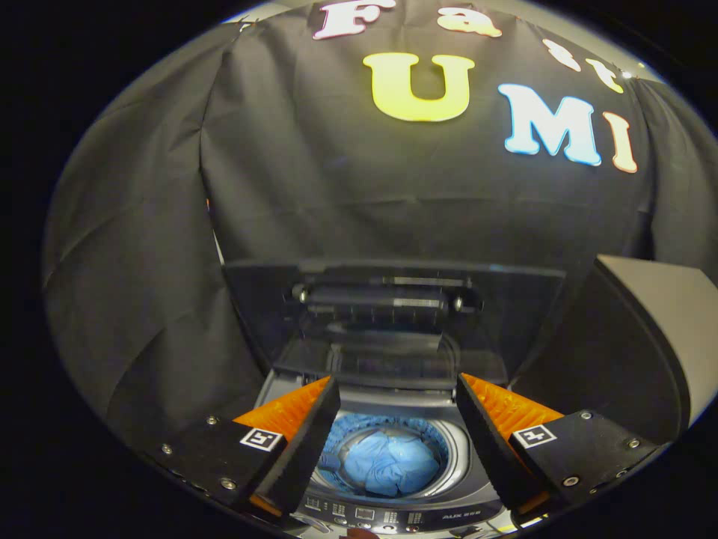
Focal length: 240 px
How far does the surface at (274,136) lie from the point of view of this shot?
54.3 centimetres
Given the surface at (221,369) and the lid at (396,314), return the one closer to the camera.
The lid at (396,314)
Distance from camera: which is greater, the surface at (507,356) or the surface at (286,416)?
The surface at (507,356)
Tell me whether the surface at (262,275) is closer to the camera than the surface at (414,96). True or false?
True
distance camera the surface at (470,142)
55.8 centimetres
